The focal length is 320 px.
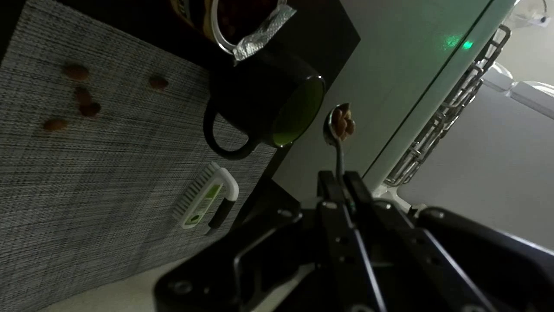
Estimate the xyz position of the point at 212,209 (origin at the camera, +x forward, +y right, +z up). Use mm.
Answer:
(543, -115, -90)

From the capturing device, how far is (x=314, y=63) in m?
0.514

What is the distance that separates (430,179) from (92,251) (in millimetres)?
1075

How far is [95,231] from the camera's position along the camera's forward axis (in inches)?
14.21

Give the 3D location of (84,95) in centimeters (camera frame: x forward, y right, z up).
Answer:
(25.3, -15.6, 4.9)

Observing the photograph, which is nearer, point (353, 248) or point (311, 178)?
point (353, 248)

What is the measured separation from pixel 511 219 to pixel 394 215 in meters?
1.161

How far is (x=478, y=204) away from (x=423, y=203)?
0.551ft

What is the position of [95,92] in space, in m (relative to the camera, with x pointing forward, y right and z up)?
(0.263, -0.152, 0.053)

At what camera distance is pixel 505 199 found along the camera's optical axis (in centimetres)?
103.3

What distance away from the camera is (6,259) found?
0.291m

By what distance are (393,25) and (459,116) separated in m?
0.564

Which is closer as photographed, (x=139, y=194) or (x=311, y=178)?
(x=139, y=194)

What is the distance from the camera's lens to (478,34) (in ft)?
2.017

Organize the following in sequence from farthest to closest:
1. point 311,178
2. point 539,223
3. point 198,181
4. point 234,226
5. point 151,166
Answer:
1. point 539,223
2. point 311,178
3. point 234,226
4. point 198,181
5. point 151,166

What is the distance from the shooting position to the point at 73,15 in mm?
219

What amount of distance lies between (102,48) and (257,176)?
0.390 meters

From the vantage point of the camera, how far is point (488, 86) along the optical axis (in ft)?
3.455

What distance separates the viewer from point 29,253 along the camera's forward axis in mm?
307

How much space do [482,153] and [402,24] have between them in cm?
62.6

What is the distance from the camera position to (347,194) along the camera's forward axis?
147 mm

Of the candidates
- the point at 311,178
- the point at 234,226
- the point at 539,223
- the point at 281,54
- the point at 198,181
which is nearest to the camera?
the point at 281,54

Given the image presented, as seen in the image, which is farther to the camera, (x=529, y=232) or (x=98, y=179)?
(x=529, y=232)
